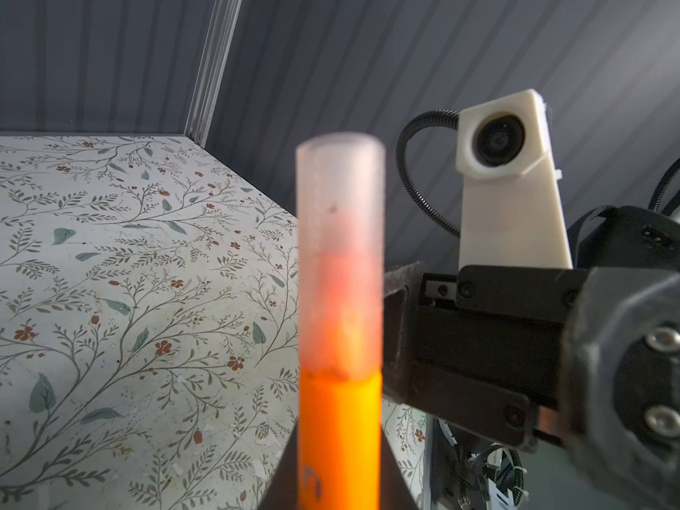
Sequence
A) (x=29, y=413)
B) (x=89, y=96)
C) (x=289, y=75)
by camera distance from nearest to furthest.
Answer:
1. (x=29, y=413)
2. (x=89, y=96)
3. (x=289, y=75)

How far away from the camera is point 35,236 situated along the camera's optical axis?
31.2 centimetres

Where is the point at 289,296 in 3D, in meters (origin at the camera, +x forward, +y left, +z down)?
(0.449, 0.080, 0.061)

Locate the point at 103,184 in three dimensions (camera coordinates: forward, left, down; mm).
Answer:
(424, 356, -99)

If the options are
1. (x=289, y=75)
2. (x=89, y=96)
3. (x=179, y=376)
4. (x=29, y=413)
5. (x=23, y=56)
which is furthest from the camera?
(x=289, y=75)

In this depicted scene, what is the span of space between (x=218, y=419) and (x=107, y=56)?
595 mm

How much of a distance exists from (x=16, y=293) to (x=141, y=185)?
250 millimetres

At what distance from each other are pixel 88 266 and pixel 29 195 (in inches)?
5.13

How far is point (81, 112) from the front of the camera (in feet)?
1.66

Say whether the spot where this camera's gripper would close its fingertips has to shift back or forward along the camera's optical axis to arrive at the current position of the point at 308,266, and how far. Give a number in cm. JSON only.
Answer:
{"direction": "back", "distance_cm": 4.7}

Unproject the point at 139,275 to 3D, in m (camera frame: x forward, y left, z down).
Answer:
(0.342, 0.243, 0.023)

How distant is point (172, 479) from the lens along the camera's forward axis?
22.3 centimetres

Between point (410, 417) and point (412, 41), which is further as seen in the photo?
point (412, 41)

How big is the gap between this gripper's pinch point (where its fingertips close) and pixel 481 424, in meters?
0.07

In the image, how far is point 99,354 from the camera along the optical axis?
260 mm

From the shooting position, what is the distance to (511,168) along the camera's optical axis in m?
0.13

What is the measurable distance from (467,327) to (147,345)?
0.994 ft

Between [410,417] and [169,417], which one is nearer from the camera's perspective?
[169,417]

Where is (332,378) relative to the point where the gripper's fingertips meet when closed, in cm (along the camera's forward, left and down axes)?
(-4.8, -0.1, -3.2)

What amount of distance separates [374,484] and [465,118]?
14.6 cm

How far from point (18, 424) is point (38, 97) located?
0.48 metres

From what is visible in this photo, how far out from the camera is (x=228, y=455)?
0.243 ft

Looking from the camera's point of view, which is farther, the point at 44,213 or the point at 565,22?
the point at 565,22

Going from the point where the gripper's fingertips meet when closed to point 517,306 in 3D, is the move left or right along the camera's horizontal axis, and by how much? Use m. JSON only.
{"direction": "right", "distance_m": 0.074}

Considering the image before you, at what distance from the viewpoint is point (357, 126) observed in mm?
610

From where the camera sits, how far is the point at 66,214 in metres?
0.35

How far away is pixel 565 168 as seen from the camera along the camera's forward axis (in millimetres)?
516
